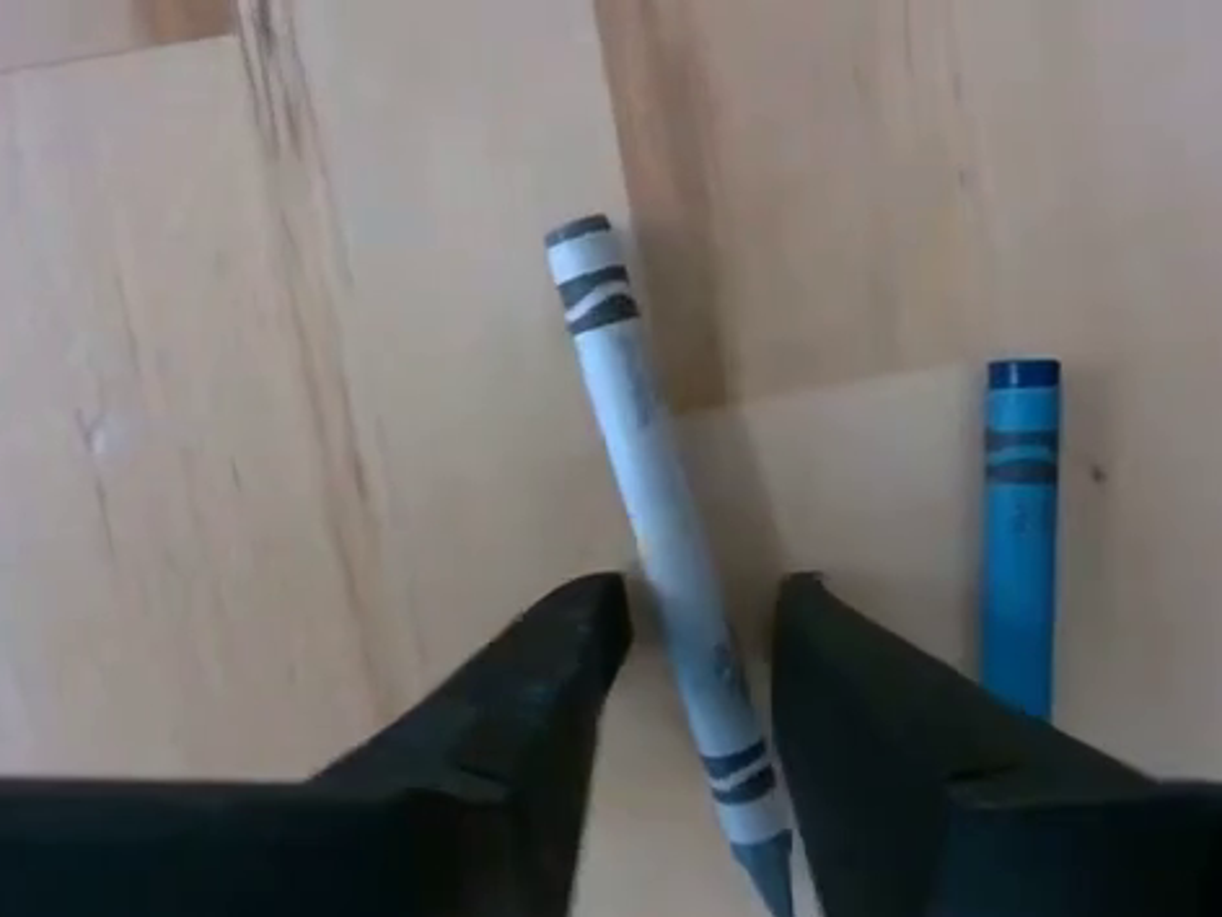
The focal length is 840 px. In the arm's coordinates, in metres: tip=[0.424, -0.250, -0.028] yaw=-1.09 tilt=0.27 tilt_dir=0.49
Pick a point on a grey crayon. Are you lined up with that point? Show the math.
Grey crayon: at (653, 506)
Spot straight below the gripper: (688, 619)
Error right in the image ≈ -0.005 m
Error up in the image ≈ 0.018 m
Image right, in the arm's axes = (cos(yaw), sin(yaw)) = (cos(-1.09), sin(-1.09)) = (0.462, -0.887)
Image up, in the arm's axes = (-sin(yaw), cos(yaw)) = (0.887, 0.462)
Move = error right × image right + error up × image up = -0.005 × (0.462, -0.887) + 0.018 × (0.887, 0.462) = (0.014, 0.013) m
New position = tip + move = (0.424, -0.250) + (0.014, 0.013) = (0.438, -0.237) m
Distance to move = √(0.014² + 0.013²) = 0.019 m
Lined up (within 0.02 m)? 0.019 < 0.02, so yes
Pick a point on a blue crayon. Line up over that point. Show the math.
Blue crayon: at (1021, 529)
Spot straight below the gripper: (688, 619)
Error right in the image ≈ 0.032 m
Error up in the image ≈ 0.015 m
Image right, in the arm's axes = (cos(yaw), sin(yaw)) = (cos(-1.09), sin(-1.09)) = (0.462, -0.887)
Image up, in the arm's axes = (-sin(yaw), cos(yaw)) = (0.887, 0.462)
Move = error right × image right + error up × image up = 0.032 × (0.462, -0.887) + 0.015 × (0.887, 0.462) = (0.028, -0.021) m
New position = tip + move = (0.424, -0.250) + (0.028, -0.021) = (0.452, -0.271) m
Distance to move = √(0.028² + (-0.021)²) = 0.035 m
Already lined up (within 0.02 m)? 0.035 ≥ 0.02, so no
